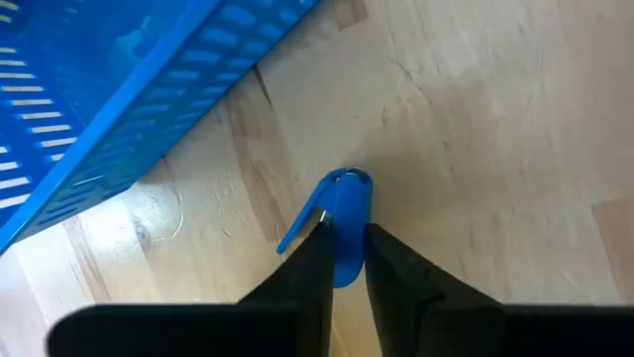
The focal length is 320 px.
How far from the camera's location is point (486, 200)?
11.9 centimetres

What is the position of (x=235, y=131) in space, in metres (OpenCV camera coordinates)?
(-0.039, -0.023, 0.148)

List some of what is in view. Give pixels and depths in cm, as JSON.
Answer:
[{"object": "small blue stapler", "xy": [345, 220], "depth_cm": 10.3}]

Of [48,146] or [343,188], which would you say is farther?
[48,146]

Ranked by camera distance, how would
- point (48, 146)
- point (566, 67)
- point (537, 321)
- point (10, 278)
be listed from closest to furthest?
point (537, 321), point (566, 67), point (48, 146), point (10, 278)

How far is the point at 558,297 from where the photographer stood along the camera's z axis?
0.12 m

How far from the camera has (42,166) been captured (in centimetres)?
13.7

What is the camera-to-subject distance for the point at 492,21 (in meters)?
0.11

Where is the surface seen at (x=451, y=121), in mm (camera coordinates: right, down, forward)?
(49, -22, 118)

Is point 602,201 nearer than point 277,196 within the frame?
Yes

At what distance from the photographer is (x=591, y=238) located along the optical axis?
11.0 centimetres

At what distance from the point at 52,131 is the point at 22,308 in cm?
16.0

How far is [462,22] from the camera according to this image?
112mm

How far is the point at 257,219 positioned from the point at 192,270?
51 millimetres

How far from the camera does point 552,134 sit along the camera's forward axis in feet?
0.36

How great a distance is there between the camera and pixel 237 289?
16.2 cm

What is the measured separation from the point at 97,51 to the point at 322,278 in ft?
0.54

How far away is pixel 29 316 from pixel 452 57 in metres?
0.31
